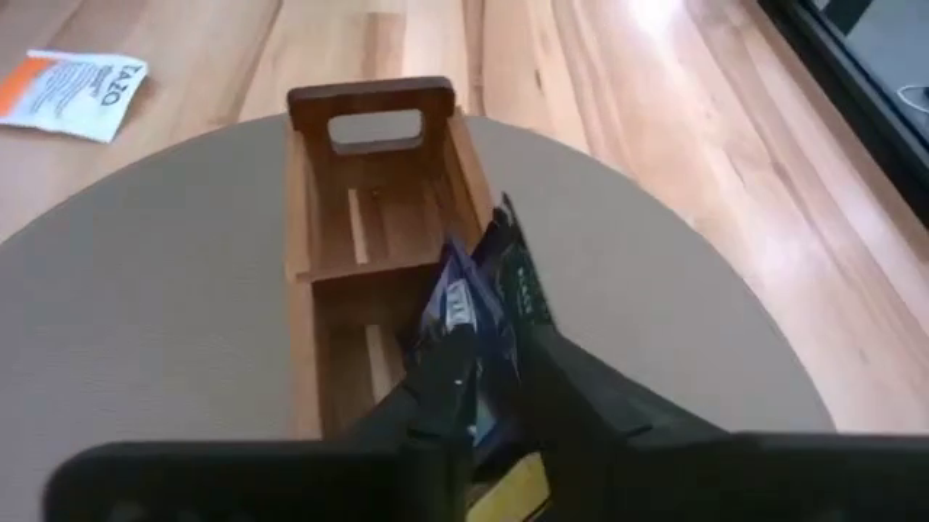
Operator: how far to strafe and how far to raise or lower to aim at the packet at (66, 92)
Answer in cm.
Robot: left: 23.9 / up: 5.3
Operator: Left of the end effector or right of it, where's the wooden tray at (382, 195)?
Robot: left
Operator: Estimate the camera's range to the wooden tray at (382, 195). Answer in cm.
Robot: 23.3
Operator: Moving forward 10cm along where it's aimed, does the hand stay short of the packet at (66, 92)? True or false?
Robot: True.
